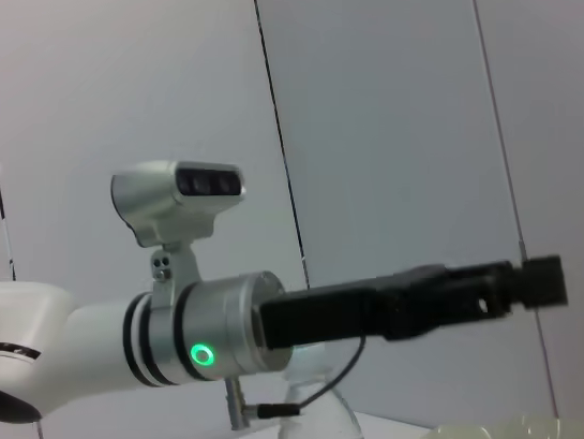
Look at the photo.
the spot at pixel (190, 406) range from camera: 89.4 cm.
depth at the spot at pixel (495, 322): 69.6 cm.
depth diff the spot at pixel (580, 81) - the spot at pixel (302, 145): -37.7 cm.
